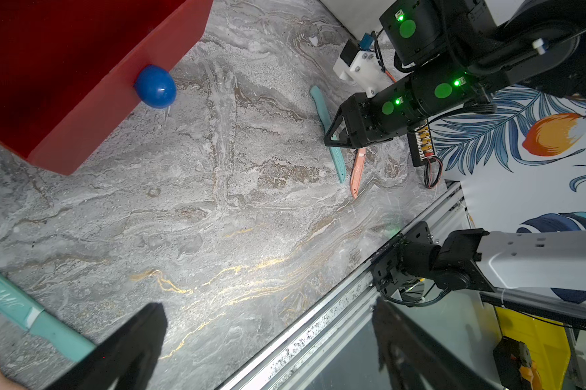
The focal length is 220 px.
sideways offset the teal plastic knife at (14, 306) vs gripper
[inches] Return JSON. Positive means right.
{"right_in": -9.6}
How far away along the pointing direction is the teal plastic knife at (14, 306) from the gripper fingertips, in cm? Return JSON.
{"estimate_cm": 8.0}
